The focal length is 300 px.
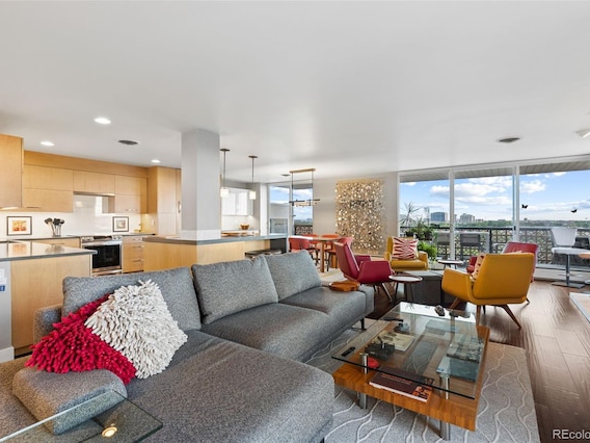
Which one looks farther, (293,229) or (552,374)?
(293,229)

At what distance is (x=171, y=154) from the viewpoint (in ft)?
18.3

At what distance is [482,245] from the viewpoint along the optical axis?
6.98 metres

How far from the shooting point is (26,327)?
2.81 meters

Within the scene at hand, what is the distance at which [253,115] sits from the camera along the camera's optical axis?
354 centimetres

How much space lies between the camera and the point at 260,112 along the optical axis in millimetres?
3442

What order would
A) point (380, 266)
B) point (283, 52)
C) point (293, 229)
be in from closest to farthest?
point (283, 52) → point (380, 266) → point (293, 229)

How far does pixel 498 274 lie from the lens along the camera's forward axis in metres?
3.49

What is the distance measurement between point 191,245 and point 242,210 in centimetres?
560

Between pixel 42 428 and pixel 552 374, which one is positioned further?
pixel 552 374

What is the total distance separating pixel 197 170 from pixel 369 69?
2.51m

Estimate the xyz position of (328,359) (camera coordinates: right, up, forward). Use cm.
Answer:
(29, -120, 266)

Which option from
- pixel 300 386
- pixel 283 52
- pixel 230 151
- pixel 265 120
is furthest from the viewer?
pixel 230 151

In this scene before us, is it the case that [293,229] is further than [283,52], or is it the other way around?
[293,229]

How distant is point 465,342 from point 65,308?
2621 mm

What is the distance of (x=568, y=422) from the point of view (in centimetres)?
186

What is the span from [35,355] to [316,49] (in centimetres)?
239

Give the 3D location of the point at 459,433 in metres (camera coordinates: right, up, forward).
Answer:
(0.93, -1.20, 1.75)

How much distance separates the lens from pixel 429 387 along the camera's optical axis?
5.74ft

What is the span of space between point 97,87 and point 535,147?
6253 mm

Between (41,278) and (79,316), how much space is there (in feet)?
6.33

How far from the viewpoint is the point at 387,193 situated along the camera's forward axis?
7.96 metres

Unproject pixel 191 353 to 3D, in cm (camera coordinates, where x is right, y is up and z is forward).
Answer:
(-60, -76, 174)
